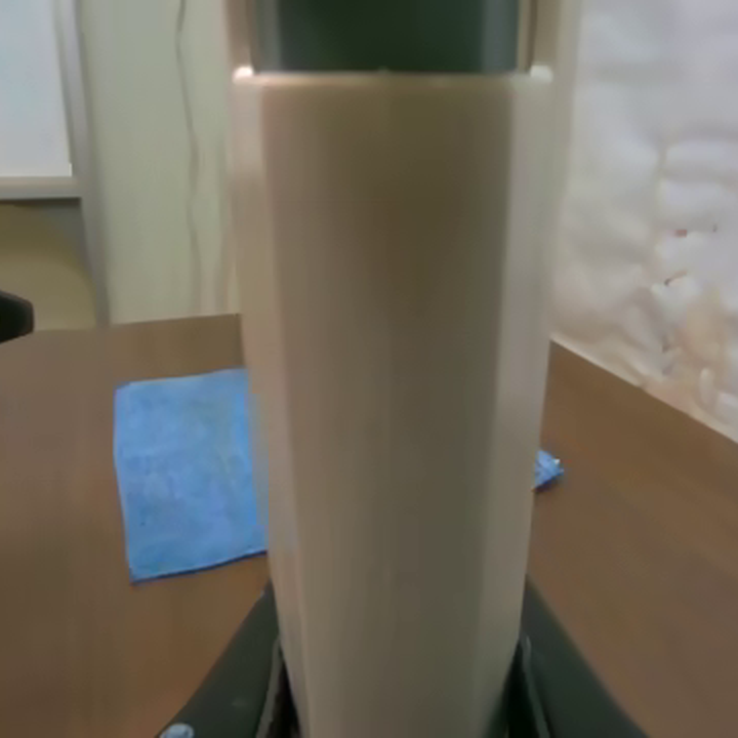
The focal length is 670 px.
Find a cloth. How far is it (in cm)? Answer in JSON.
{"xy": [183, 454], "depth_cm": 53.0}
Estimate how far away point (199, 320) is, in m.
0.851
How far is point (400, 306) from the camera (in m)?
0.053
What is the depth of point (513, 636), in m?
0.075
